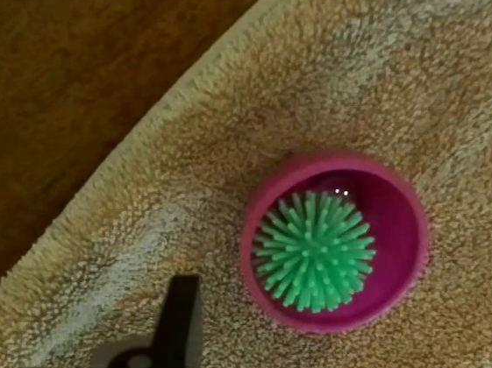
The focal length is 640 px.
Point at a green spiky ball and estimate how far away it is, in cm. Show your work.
Pixel: (311, 251)
Opposite edges: (306, 309), (322, 192)
Size in the image = √((322 - 306)² + (309 - 192)²) = 118 px
Real size ≈ 3.6 cm
Distance from the camera = focal length × real size / size in the image = 640 × 3.6 / 118 = 19.5 cm
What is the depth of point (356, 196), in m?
0.203
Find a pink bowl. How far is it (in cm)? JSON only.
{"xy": [339, 172], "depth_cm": 19.8}
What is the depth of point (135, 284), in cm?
23.2
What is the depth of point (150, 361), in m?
0.115
